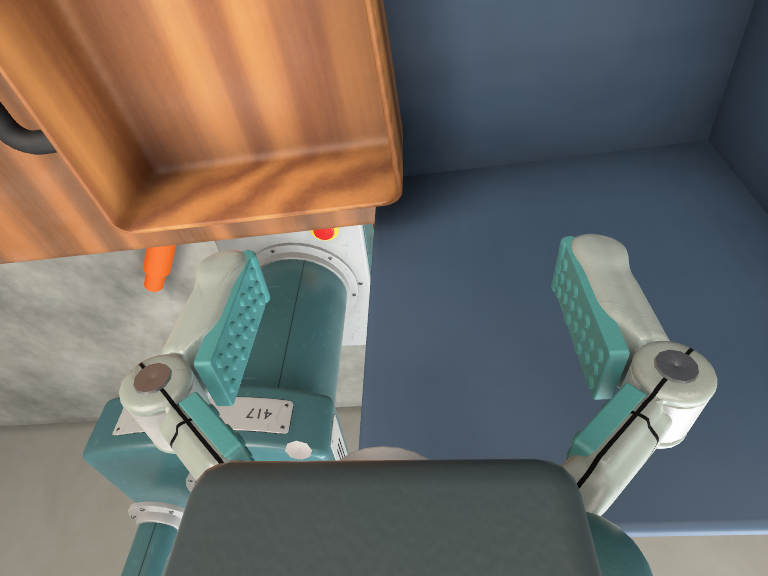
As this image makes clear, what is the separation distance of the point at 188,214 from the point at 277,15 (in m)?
0.11

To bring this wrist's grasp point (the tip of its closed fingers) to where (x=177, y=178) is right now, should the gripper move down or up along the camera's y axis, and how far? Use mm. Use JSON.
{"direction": "up", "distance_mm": 61}

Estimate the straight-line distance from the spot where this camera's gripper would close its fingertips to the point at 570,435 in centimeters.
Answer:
10.2

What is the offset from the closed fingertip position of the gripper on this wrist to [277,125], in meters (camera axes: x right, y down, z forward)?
(-0.066, -0.087, 0.163)

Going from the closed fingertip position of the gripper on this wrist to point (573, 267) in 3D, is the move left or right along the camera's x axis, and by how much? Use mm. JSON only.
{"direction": "right", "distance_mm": 35}

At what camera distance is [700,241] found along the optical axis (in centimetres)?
23.0

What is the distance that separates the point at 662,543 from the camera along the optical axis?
5.163 ft

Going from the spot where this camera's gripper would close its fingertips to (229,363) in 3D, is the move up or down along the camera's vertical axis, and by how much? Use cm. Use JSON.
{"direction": "down", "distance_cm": 2.1}

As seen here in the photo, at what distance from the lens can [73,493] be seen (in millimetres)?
2034

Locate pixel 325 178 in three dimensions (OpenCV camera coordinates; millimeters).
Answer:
(-32, -61, 273)

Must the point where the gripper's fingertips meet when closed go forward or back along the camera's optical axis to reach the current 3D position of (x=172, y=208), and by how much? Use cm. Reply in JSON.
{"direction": "forward", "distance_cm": 15.8}

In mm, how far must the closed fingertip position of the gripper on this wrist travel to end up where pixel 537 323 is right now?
113

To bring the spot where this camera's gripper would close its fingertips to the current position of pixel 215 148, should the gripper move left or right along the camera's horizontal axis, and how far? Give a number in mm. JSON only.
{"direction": "left", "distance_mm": 106}

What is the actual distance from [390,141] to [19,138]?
0.19 metres

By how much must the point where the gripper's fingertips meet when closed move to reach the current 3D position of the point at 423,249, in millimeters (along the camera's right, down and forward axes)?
(15, -15, 138)

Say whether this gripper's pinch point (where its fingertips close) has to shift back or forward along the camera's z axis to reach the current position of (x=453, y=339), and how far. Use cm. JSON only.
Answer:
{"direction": "forward", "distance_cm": 9.5}

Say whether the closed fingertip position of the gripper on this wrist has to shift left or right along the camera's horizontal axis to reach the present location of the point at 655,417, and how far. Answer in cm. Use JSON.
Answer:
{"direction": "right", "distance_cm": 3.8}

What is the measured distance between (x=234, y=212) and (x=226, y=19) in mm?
94

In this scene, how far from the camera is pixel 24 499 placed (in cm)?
205.2

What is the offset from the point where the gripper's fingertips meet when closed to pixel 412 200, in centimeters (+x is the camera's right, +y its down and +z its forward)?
(1.1, -4.5, 16.8)
